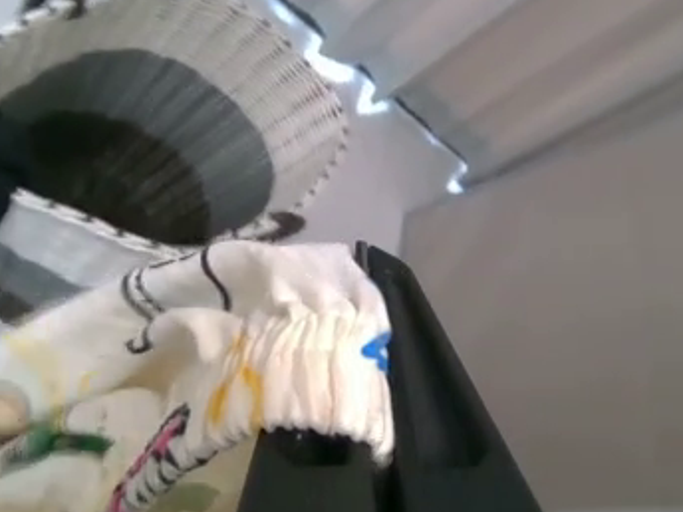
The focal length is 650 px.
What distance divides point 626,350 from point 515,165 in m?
0.833

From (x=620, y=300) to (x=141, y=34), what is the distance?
0.881 meters

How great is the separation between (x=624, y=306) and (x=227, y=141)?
0.724m

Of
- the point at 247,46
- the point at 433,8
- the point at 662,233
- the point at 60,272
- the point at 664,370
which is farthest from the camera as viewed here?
the point at 433,8

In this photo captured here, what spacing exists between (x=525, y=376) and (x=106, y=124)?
837mm

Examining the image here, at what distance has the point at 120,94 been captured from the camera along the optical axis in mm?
922

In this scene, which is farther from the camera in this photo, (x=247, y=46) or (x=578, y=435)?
(x=578, y=435)

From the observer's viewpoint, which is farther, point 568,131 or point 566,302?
point 568,131

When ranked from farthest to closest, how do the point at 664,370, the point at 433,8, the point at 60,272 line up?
the point at 433,8
the point at 664,370
the point at 60,272

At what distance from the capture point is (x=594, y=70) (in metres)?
1.577

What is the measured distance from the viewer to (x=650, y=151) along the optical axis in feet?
4.249

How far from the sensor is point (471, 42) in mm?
1547

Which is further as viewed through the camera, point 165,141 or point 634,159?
point 634,159

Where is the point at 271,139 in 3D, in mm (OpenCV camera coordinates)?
(-107, -174, 974)

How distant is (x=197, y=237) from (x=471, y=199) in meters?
0.770

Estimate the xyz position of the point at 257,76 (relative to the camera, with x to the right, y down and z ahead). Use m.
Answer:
(-0.120, -0.253, 0.912)

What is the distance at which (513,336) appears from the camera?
4.094 ft

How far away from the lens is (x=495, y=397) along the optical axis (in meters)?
1.190

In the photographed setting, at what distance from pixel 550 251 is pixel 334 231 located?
1.522 feet

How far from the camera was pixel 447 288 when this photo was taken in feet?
4.716

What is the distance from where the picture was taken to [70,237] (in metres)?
0.605

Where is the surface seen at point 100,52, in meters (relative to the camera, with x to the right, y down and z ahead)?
(-0.303, -0.255, 0.796)

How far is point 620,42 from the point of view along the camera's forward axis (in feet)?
4.928
